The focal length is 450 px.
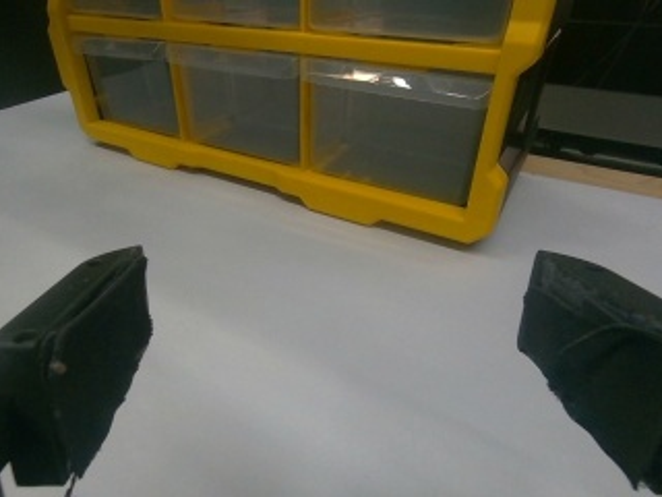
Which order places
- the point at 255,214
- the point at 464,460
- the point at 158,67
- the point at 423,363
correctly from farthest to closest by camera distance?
1. the point at 158,67
2. the point at 255,214
3. the point at 423,363
4. the point at 464,460

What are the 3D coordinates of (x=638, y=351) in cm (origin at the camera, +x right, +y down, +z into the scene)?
(4.4, 1.5, 7.0)

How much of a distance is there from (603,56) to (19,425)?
1.72 m

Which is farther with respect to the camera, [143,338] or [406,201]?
[406,201]

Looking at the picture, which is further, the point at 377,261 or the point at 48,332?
the point at 377,261

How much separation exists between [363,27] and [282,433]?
22.3 centimetres

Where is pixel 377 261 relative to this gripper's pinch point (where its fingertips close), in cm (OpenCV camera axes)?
(3.0, 0.2, 17.3)

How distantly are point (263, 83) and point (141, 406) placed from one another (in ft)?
0.75

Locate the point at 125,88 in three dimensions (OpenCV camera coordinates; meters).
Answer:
(-0.186, -0.145, 0.389)

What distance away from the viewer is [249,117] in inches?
13.36

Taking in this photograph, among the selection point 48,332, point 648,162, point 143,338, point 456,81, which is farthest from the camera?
point 648,162

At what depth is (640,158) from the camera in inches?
59.52

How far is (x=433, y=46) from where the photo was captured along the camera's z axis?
0.25 m

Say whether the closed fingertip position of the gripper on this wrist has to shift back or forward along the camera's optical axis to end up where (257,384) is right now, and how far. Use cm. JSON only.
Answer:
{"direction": "forward", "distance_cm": 9.3}

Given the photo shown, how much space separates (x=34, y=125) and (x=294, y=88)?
364 mm

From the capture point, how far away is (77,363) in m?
0.07

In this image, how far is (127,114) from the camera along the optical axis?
0.41m

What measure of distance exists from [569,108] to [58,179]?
1595 mm

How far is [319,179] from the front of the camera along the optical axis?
1.072 feet

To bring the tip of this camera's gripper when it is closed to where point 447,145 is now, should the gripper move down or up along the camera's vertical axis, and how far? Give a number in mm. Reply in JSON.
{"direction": "up", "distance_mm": 68}

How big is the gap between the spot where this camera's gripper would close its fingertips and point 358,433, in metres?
0.10

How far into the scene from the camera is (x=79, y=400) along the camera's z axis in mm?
69

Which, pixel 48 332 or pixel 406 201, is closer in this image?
pixel 48 332

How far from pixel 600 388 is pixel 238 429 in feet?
0.48

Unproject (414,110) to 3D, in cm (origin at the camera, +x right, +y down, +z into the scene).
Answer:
(5.0, -8.3, 27.6)

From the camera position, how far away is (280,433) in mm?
185

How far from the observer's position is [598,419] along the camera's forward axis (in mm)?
77
